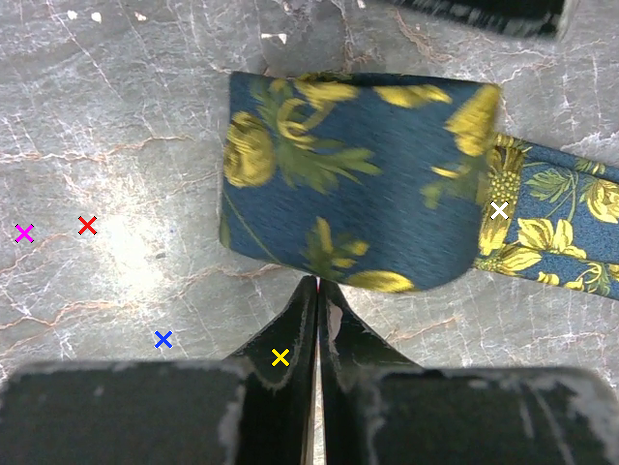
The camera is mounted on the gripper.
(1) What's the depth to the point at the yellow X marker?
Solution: roughly 79 mm
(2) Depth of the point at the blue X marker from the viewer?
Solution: roughly 163 mm
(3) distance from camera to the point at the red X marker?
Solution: roughly 150 mm
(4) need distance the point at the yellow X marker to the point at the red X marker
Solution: roughly 105 mm
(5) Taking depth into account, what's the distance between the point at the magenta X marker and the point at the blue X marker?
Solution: roughly 61 mm
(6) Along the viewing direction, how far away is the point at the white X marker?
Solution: roughly 161 mm
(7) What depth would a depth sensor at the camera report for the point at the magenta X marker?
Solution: roughly 147 mm
